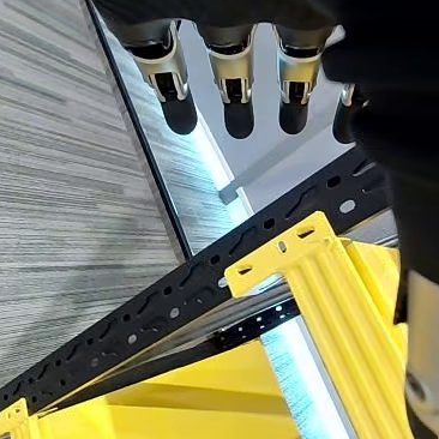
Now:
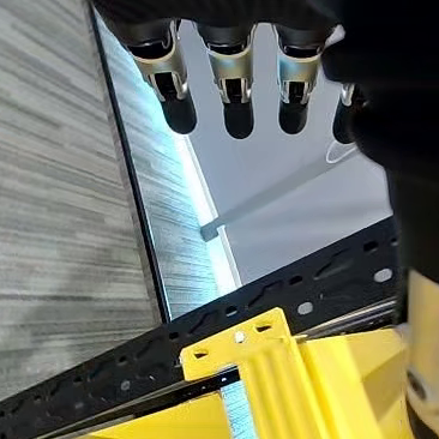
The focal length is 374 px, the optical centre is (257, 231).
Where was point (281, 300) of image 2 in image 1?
[320, 203]
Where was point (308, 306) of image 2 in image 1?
[350, 204]
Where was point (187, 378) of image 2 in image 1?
[235, 295]
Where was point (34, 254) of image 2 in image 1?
[62, 228]
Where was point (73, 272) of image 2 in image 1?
[102, 242]
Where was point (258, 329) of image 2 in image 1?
[300, 235]
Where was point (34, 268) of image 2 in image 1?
[64, 240]
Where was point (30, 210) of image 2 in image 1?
[51, 186]
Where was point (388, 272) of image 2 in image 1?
hidden
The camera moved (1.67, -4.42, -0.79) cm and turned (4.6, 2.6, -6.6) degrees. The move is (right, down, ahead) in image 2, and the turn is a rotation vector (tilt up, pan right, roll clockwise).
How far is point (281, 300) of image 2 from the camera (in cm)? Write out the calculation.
In image 1: (320, 203)
Lens distortion: small
With the camera's turn undone = (320, 203) rotated by (-4.6, -2.6, 6.6) degrees = (304, 239)
Parallax in y = 239 − 300 = -61 px
Pixels from centre = 239 − 231 = 8 px
Depth = (focal length × move down − pixels from centre × move ahead) / parallax = (374 × (-4.42) − 8 × (-0.79)) / (-61) = (-1653.08 − (-6.32)) / (-61) = -1646.76 / (-61) = 27.0 cm
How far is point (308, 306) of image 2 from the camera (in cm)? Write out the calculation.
In image 1: (350, 204)
Lens distortion: small
With the camera's turn undone = (350, 204) rotated by (-4.6, -2.6, 6.6) degrees = (333, 244)
Parallax in y = 244 − 306 = -62 px
Pixels from centre = 244 − 231 = 13 px
Depth = (focal length × move down − pixels from centre × move ahead) / parallax = (374 × (-4.42) − 13 × (-0.79)) / (-62) = (-1653.08 − (-10.27)) / (-62) = -1642.81 / (-62) = 26.5 cm
